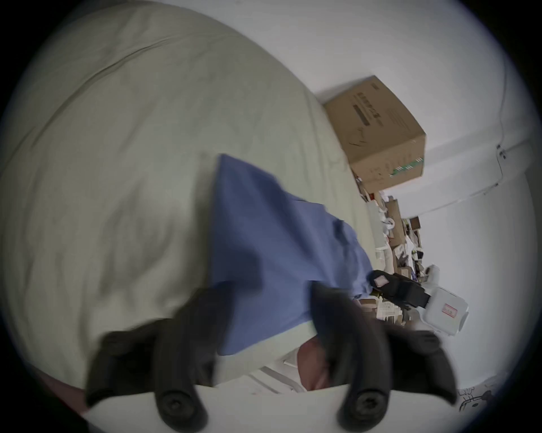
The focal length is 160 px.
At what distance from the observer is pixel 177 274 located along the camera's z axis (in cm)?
11.0

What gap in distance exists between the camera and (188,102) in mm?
155

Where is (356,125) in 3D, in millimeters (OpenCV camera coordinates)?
(510, -554, 776)

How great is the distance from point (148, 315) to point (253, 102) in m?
0.355

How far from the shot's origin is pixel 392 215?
143.6 centimetres

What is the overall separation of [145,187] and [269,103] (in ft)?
1.075

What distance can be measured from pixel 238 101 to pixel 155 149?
18.3 centimetres

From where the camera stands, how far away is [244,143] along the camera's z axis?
21.1 cm

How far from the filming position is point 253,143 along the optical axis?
22.4 cm

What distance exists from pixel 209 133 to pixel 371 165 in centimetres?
90.2

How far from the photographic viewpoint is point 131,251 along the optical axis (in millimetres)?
88

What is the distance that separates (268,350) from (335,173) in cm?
49.7

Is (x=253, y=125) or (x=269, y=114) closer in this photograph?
(x=253, y=125)

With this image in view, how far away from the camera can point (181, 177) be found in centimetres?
13.5

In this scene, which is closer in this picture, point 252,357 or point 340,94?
point 252,357

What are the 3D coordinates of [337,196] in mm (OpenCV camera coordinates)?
(187, -58, 428)

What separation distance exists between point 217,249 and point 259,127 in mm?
219

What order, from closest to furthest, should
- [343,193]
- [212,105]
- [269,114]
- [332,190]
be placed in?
[212,105], [269,114], [332,190], [343,193]

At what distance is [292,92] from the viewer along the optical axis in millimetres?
491

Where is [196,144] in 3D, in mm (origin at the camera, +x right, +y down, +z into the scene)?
(-83, -80, 153)

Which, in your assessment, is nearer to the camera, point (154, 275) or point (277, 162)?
point (154, 275)

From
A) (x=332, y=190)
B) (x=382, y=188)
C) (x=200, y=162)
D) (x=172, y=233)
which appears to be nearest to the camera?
(x=172, y=233)

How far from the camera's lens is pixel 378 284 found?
233 mm
